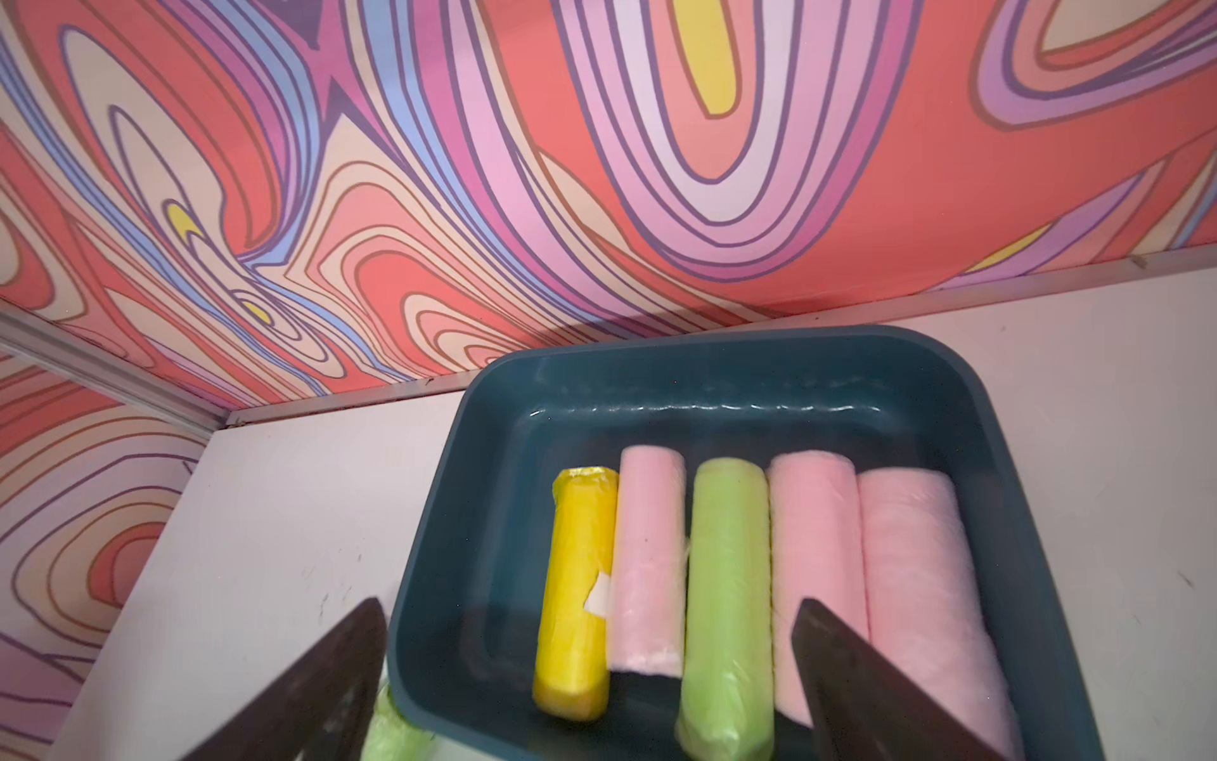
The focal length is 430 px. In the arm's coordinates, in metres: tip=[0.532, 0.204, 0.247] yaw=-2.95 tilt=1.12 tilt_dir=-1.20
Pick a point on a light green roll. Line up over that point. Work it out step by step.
Light green roll: pixel (724, 725)
Where the gripper would land: (698, 676)
Offset right in the picture ≈ 0.011 m
Offset up in the picture ≈ -0.020 m
Picture right, in the arm's axes = (cos(yaw), sin(yaw)) = (cos(-2.95), sin(-2.95)) = (-0.982, -0.190)
Picture up, in the arm's axes = (-sin(yaw), cos(yaw)) = (0.190, -0.982)
Move = offset right × picture right + offset up × picture up = 0.011 × (-0.982, -0.190) + (-0.020) × (0.190, -0.982) = (-0.015, 0.018) m
Target = tip + move = (0.532, 0.204) + (-0.015, 0.018) = (0.517, 0.222) m
Distance to move = √((-0.015)² + 0.018²) = 0.023 m
Already lined up (within 0.02 m)? 0.023 ≥ 0.02, so no
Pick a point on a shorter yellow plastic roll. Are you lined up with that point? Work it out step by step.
Shorter yellow plastic roll: pixel (572, 659)
Where the gripper would land: (698, 676)
Offset right in the picture ≈ -0.078 m
Offset up in the picture ≈ 0.009 m
Picture right, in the arm's axes = (cos(yaw), sin(yaw)) = (cos(-2.95), sin(-2.95)) = (-0.982, -0.190)
Picture up, in the arm's axes = (-sin(yaw), cos(yaw)) = (0.190, -0.982)
Move = offset right × picture right + offset up × picture up = -0.078 × (-0.982, -0.190) + 0.009 × (0.190, -0.982) = (0.078, 0.006) m
Target = tip + move = (0.532, 0.204) + (0.078, 0.006) = (0.610, 0.210) m
Distance to move = √(0.078² + 0.006²) = 0.078 m
Lined up (within 0.02 m)? 0.078 ≥ 0.02, so no
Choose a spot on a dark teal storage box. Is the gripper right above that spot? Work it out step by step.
Dark teal storage box: pixel (876, 394)
Where the gripper would land: (698, 676)
Offset right in the picture ≈ 0.144 m
Offset up in the picture ≈ 0.156 m
Picture right, in the arm's axes = (cos(yaw), sin(yaw)) = (cos(-2.95), sin(-2.95)) = (-0.982, -0.190)
Picture up, in the arm's axes = (-sin(yaw), cos(yaw)) = (0.190, -0.982)
Move = offset right × picture right + offset up × picture up = 0.144 × (-0.982, -0.190) + 0.156 × (0.190, -0.982) = (-0.112, -0.181) m
Target = tip + move = (0.532, 0.204) + (-0.112, -0.181) = (0.420, 0.023) m
Distance to move = √((-0.112)² + (-0.181)²) = 0.213 m
Lined up (within 0.02 m)? 0.213 ≥ 0.02, so no
